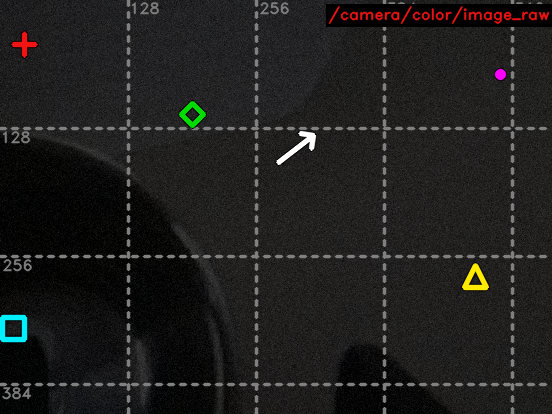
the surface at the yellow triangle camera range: 8.2 inches
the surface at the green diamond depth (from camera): 7.8 inches
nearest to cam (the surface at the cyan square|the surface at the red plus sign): the surface at the red plus sign
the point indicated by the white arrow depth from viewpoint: 8.6 inches
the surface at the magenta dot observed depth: 9.1 inches
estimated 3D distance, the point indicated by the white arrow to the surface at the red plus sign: 3.5 inches
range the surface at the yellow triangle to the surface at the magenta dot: 2.1 inches
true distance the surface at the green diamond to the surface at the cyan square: 2.5 inches
